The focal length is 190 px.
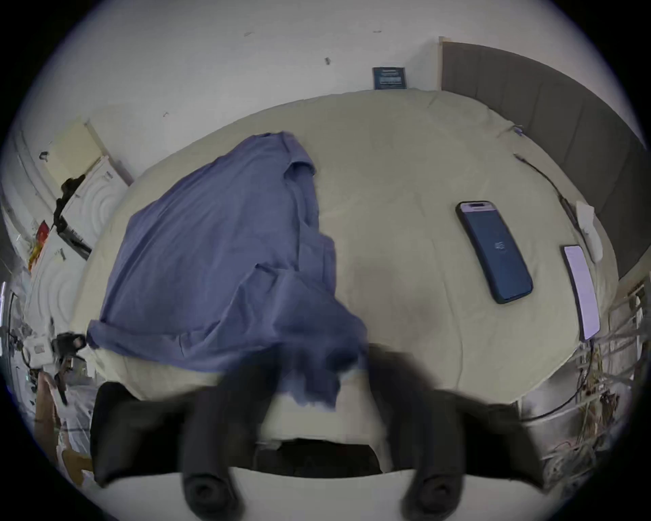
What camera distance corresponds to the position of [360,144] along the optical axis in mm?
342

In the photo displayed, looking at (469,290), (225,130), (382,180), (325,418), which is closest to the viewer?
(325,418)

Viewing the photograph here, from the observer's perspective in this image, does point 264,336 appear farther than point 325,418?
Yes

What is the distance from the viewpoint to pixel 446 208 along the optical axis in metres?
0.229

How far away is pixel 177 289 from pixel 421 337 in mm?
334

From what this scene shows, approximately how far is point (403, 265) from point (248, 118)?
3.218 feet

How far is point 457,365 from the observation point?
14.1cm

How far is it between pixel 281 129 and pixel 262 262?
1.553 ft

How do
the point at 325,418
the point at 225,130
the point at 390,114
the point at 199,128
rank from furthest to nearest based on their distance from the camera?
the point at 199,128, the point at 225,130, the point at 390,114, the point at 325,418

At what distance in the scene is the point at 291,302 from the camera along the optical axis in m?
0.203

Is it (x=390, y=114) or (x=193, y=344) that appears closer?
(x=193, y=344)

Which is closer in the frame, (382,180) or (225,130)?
(382,180)

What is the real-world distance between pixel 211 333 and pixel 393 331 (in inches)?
7.94

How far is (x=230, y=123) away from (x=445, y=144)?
1.096 metres

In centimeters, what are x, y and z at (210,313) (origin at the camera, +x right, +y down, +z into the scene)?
(-14.6, 6.6, 21.0)

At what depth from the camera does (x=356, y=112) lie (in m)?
0.463

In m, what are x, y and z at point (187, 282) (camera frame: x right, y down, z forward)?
(-0.211, 0.032, 0.245)

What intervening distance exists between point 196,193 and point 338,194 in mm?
325

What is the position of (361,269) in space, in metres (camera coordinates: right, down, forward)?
(0.039, 0.009, 0.210)

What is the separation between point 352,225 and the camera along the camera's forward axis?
242mm

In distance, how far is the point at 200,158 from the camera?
0.530 m

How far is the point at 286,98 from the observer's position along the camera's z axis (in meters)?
0.762

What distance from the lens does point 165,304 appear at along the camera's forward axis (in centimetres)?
23.1
